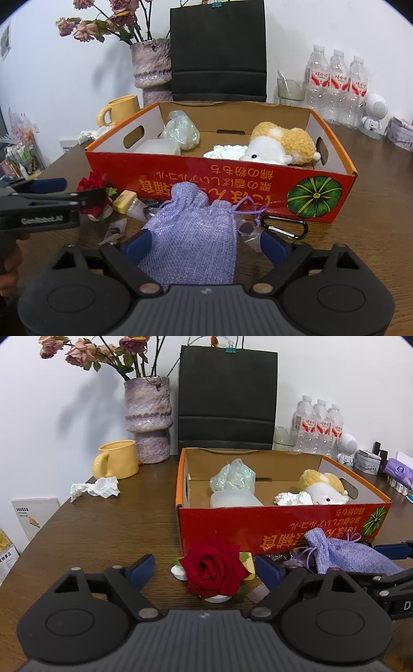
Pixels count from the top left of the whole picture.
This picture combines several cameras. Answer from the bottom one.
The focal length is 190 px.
Between the pale green bag near column 233, row 477 and the purple vase near column 148, row 418, the one closer to the camera is the pale green bag.
The red rose near column 213, row 569 has a width of 4.9 cm.
The red rose near column 213, row 569 has a depth from the camera of 15.1 cm.
Between the yellow mug near column 116, row 463 and the plush toy near column 323, row 488, the lens is nearest to the plush toy.
The plush toy near column 323, row 488 lies at a distance from the crumpled tissue near column 293, row 498 of about 6.0 cm.
Looking at the black paper bag near column 227, row 400 and the crumpled tissue near column 293, row 498, the one further back is the black paper bag.
In terms of distance to the camera, between the white container near column 235, row 498 and the red cardboard box near column 281, row 524 the larger belongs to the white container.
